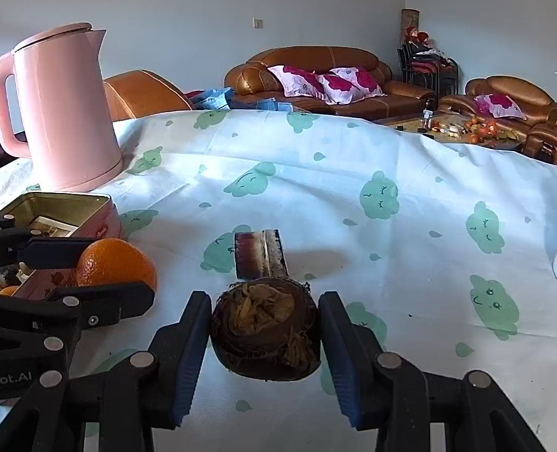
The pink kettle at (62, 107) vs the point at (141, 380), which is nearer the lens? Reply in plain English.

The point at (141, 380) is nearer.

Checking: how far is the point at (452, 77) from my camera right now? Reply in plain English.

Looks like 3222 mm.

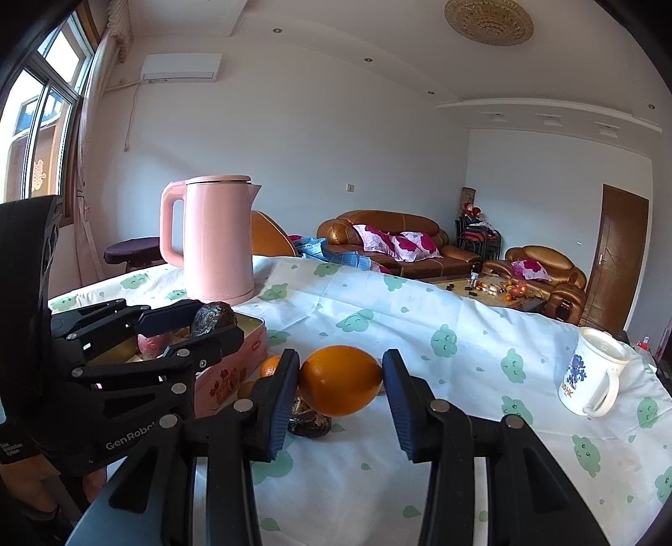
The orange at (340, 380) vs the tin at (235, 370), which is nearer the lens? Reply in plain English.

The orange is nearer.

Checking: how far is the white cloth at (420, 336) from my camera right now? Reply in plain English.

Looks like 385 mm.

